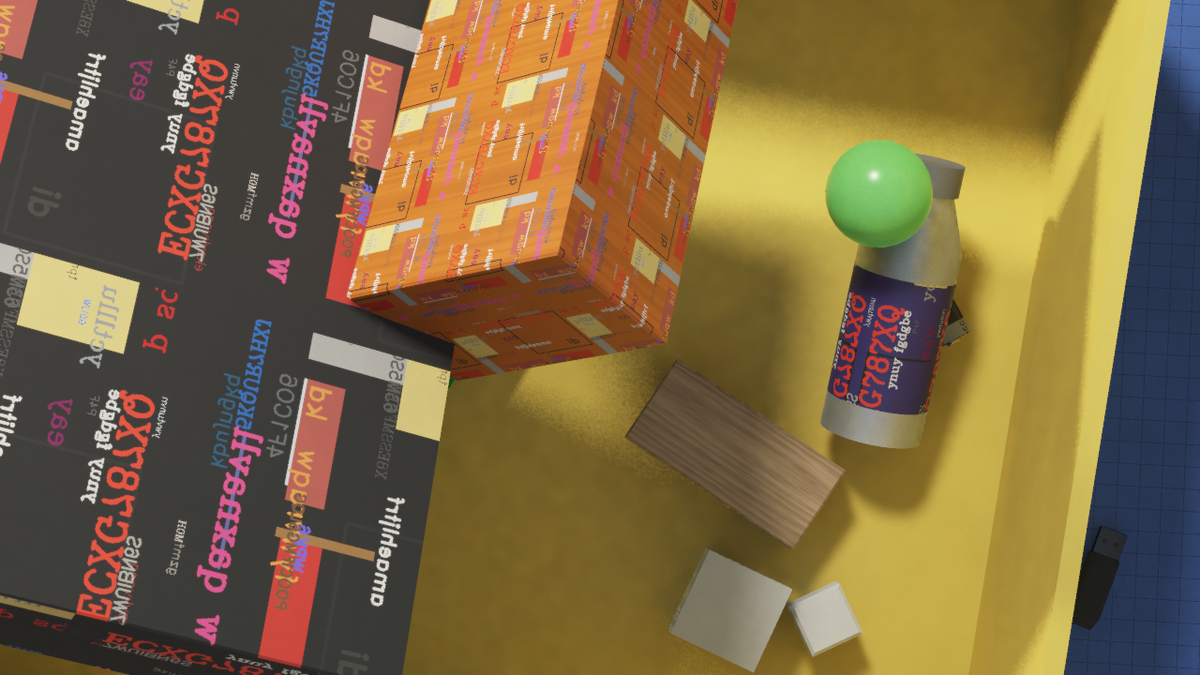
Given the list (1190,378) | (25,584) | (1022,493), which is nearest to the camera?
(25,584)

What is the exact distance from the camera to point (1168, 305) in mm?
1066

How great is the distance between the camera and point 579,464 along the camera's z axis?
41.69 inches

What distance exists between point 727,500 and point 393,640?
243 millimetres

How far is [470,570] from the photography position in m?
1.057

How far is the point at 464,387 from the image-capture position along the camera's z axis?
106.1cm

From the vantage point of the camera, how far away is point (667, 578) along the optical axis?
1.056 metres

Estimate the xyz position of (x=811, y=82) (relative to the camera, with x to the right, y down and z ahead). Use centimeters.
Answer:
(9.3, -11.2, 106.8)

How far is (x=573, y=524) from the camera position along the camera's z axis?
105.8 cm

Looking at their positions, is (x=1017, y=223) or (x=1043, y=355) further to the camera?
(x=1017, y=223)

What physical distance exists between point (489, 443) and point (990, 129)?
260mm

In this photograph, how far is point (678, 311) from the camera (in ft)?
3.487

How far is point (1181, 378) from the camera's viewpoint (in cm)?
106.4

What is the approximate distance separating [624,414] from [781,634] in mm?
117

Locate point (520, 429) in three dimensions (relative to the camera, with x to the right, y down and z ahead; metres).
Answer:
(-0.035, 0.040, 1.060)

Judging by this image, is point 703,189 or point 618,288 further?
point 703,189

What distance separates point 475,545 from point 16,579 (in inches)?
12.16
